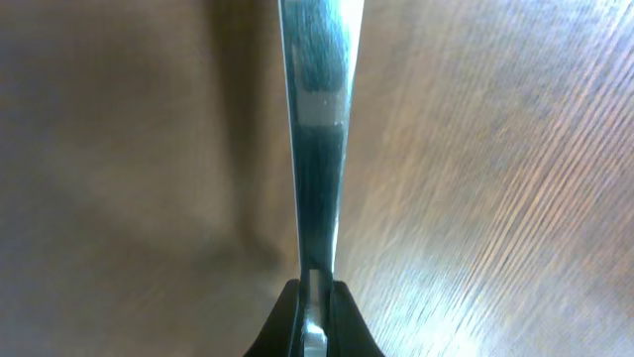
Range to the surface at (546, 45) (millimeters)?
88
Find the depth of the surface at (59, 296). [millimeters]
134
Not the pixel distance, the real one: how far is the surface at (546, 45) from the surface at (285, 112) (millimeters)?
75
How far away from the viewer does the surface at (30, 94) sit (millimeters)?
95
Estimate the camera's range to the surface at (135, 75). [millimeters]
92
